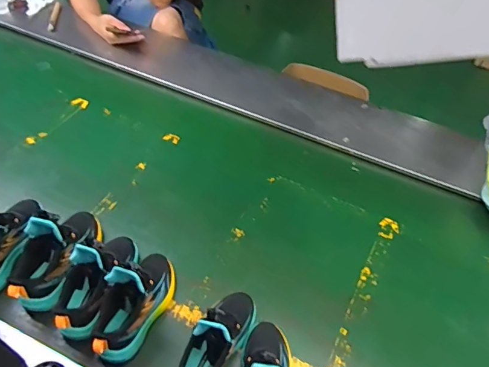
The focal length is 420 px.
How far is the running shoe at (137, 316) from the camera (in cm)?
76.0
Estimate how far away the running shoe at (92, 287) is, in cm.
77.9
